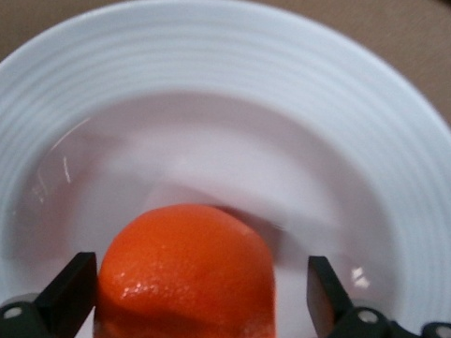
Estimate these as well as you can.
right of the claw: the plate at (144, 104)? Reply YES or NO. NO
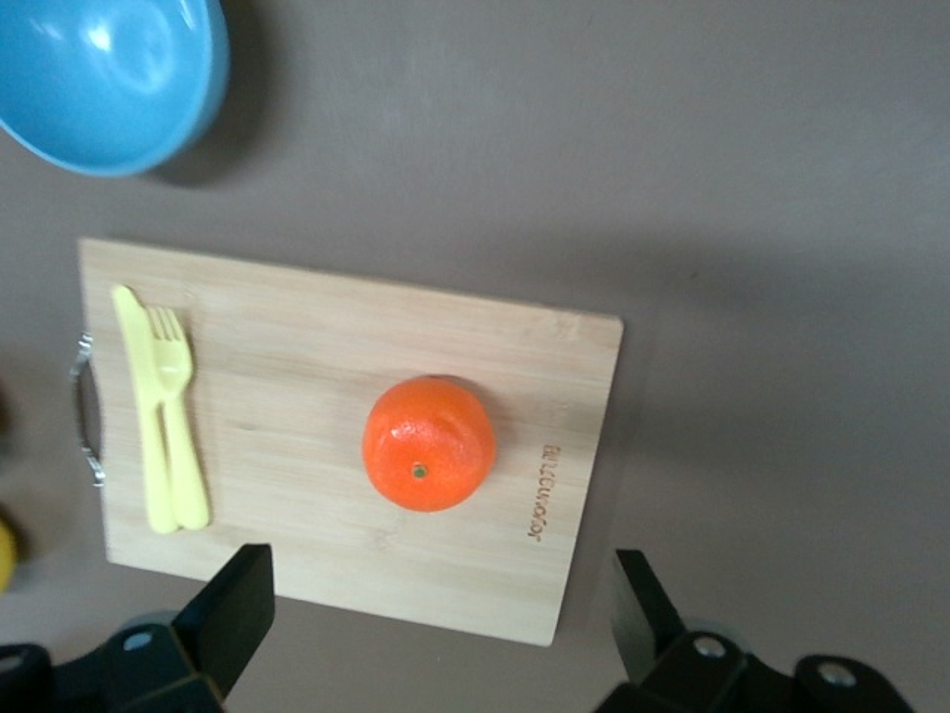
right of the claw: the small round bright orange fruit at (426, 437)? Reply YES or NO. NO
